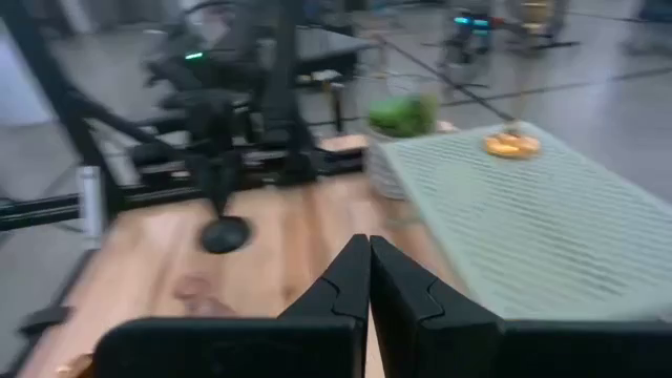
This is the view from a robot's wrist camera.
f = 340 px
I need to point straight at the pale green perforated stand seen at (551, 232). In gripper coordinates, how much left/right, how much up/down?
right by 18.7cm and down by 9.0cm

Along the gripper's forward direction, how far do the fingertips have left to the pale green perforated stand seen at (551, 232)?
about 18.3cm

